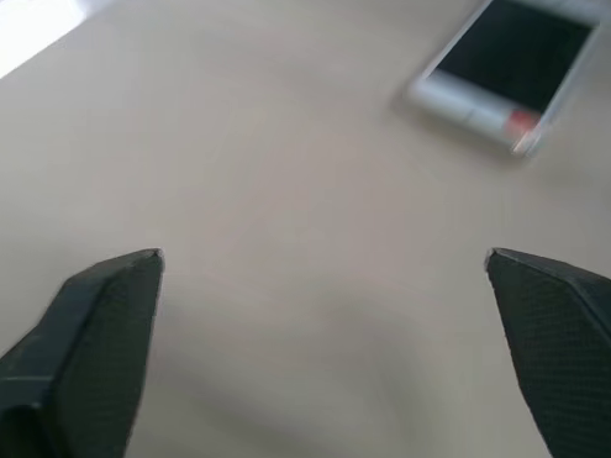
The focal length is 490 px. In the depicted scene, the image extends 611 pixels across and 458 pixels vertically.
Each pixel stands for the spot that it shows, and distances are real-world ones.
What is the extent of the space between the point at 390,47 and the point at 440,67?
0.95 inches

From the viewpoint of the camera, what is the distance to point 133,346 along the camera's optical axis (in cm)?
8.1

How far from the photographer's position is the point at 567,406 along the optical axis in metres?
0.07

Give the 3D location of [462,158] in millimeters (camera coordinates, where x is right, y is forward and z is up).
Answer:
(59, 189, 27)

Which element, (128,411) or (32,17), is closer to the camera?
(128,411)

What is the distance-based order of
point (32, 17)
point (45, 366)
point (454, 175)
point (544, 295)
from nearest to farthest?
1. point (45, 366)
2. point (544, 295)
3. point (454, 175)
4. point (32, 17)

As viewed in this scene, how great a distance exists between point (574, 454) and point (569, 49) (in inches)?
8.21

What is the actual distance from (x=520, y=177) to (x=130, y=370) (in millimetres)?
157

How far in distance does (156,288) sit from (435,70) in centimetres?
16.8

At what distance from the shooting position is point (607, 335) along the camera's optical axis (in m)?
0.07

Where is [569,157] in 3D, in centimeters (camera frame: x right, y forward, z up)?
(10.1, 19.1, 2.7)

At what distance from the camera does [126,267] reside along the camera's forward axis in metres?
0.08

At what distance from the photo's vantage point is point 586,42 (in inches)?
9.09

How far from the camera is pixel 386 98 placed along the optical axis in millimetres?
205

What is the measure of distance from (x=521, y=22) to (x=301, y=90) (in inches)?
4.56

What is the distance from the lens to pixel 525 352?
0.09m

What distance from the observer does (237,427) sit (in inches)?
4.52

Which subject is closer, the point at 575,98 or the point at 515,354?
the point at 515,354

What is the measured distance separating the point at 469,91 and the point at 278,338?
0.14 metres

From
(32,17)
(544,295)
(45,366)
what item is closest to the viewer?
(45,366)

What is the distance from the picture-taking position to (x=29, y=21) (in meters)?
0.23

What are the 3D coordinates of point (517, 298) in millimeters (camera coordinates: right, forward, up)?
(39, 91, -13)

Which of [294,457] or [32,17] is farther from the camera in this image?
[32,17]
